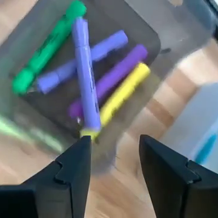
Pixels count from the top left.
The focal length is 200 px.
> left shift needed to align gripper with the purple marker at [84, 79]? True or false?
true
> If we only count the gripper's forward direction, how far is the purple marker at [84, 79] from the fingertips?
~10.8 cm
